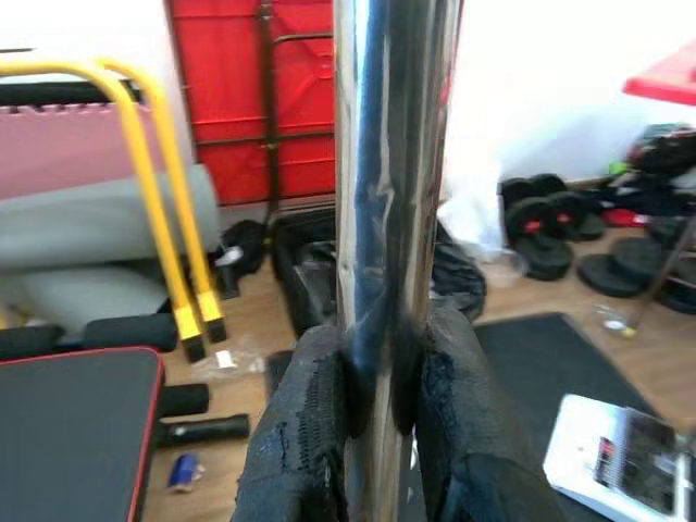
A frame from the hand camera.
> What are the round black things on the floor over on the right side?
Weight plates
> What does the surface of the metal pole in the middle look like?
It is smooth and shiny, with mirror-like reflections.
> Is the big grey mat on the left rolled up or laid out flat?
The big grey mat on the left is rolled up.
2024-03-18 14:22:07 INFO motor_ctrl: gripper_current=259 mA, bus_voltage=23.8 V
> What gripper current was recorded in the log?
The log recorded a gripper current of 259 mA.
> Depth of the point at 381,218 from the viewer? No need to be exact.
It's 7cm away.
